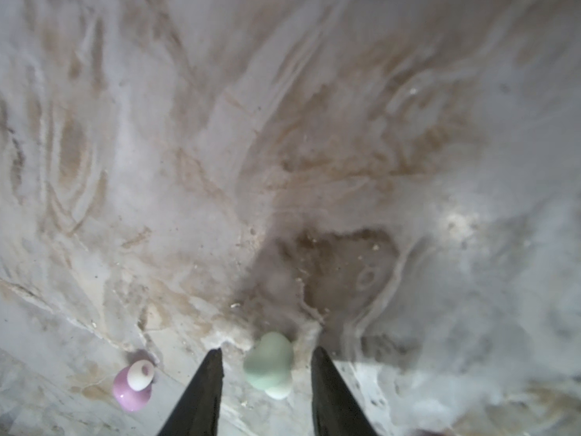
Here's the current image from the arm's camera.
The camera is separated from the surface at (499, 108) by 5.9 centimetres.
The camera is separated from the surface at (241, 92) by 6.7 centimetres.
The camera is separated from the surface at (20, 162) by 9.4 centimetres.
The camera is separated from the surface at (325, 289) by 8.8 centimetres.
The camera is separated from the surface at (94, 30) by 6.8 centimetres.
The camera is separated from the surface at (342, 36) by 5.8 centimetres.
